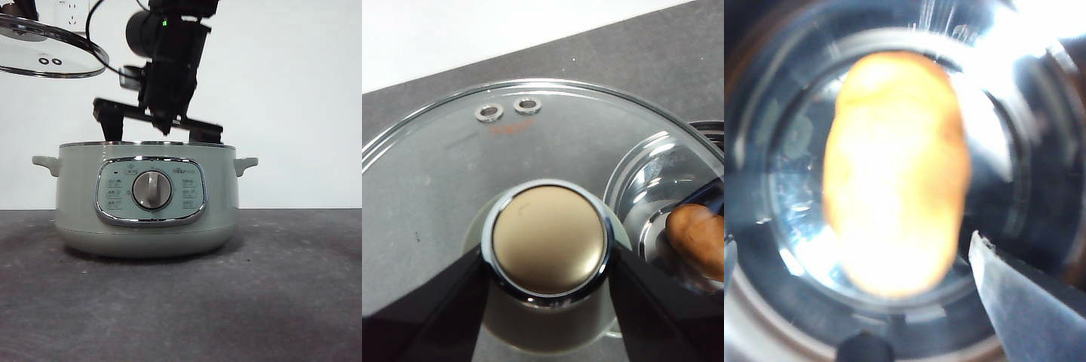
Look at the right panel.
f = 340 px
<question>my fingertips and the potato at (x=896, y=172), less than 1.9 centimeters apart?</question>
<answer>no</answer>
